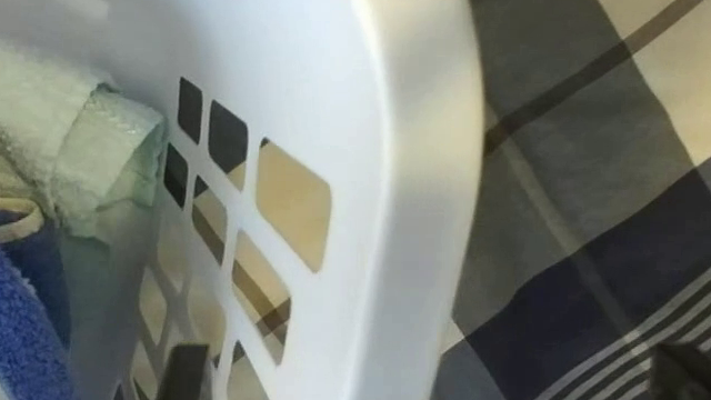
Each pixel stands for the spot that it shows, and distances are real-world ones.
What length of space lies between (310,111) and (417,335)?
0.060m

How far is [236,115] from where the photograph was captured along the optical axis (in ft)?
0.876

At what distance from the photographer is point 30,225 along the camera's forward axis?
14.29 inches

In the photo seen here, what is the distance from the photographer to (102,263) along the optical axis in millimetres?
387

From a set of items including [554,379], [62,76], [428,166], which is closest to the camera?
[428,166]

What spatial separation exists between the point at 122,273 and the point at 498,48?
220 mm

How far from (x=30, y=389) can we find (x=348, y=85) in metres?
0.152

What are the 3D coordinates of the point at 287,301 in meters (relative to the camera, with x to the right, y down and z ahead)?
(-0.019, 0.028, 0.220)

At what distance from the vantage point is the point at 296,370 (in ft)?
0.691

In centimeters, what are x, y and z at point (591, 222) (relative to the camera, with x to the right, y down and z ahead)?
(12.9, 1.3, 46.4)

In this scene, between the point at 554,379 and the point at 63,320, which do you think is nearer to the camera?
the point at 63,320

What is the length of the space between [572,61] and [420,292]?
29.4cm

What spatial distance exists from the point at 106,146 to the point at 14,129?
0.039 metres

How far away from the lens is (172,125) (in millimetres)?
370

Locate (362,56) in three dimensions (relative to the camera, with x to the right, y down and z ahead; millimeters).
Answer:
(1, -28, 163)

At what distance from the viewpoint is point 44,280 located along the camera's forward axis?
0.376 m

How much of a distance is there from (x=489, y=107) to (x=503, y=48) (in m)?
0.030

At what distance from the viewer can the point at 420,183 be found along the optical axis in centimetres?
16.9

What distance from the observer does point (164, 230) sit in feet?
1.246

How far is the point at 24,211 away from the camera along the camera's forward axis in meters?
0.367

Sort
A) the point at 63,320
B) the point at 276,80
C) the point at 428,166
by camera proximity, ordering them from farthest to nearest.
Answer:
the point at 63,320, the point at 276,80, the point at 428,166

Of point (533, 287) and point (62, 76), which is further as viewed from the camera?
point (533, 287)

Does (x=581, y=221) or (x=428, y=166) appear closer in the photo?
(x=428, y=166)
